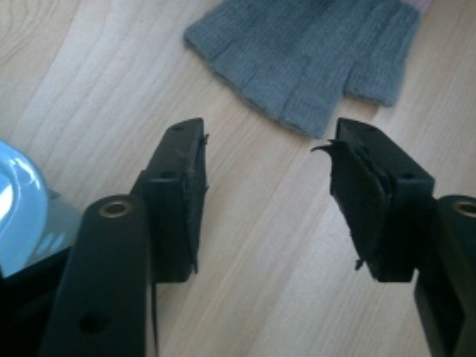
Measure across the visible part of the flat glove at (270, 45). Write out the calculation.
Physical span ≈ 12.7 cm
Edge pixels: (187, 45), (408, 45)
Apparent span = 408 − 187 = 221 px
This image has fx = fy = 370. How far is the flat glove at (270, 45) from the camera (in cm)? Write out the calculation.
Depth = focal length × physical span ÷ apparent span = 370 × 12.7 ÷ 221 = 21.3 cm
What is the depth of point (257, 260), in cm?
18.0
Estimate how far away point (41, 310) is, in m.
0.066
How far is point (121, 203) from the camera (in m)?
0.079
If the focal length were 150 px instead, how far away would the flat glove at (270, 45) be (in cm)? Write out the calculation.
Depth = focal length × physical span ÷ apparent span = 150 × 12.7 ÷ 221 = 8.6 cm
